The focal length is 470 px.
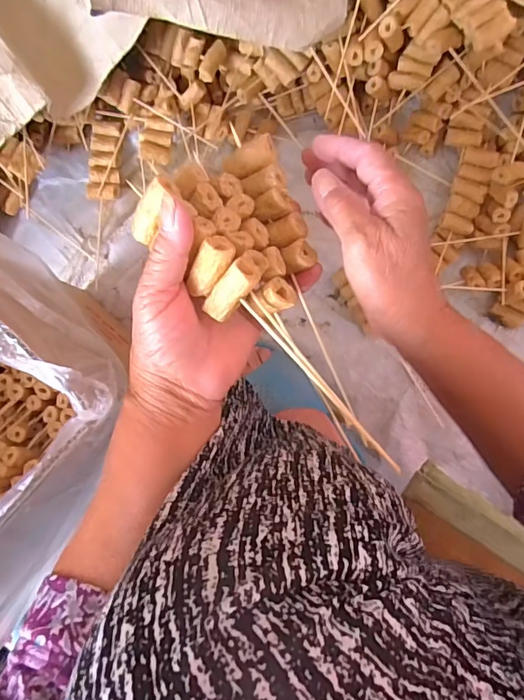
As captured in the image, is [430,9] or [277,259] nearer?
[277,259]

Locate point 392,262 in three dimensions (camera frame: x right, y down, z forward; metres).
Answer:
(0.076, -0.051, 0.273)

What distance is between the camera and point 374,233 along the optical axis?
0.905 feet

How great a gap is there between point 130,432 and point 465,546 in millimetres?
366

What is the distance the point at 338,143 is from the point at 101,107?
16.77 inches

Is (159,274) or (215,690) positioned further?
(159,274)

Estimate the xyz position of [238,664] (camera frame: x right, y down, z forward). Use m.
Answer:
(-0.007, 0.091, 0.137)

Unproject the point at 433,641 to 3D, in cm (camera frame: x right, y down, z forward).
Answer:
(6.3, 10.7, 17.4)

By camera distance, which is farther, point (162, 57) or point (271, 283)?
point (162, 57)

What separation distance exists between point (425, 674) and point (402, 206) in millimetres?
229

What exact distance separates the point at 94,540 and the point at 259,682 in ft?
0.506

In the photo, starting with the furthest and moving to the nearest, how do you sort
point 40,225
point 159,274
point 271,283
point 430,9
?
point 40,225 > point 430,9 > point 271,283 > point 159,274

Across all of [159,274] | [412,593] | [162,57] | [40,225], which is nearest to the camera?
[412,593]

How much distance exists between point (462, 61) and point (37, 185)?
1.785 feet

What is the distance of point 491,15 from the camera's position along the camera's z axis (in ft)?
1.504

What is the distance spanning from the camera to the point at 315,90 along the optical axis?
56.6 cm

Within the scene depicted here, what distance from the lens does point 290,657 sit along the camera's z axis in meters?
0.140

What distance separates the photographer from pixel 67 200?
627mm

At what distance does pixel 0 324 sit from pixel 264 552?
21.5cm

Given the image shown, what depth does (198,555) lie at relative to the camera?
0.168 m

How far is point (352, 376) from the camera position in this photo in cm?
58.2

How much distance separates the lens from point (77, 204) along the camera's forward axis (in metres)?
0.622

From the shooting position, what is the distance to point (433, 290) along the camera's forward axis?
0.922ft
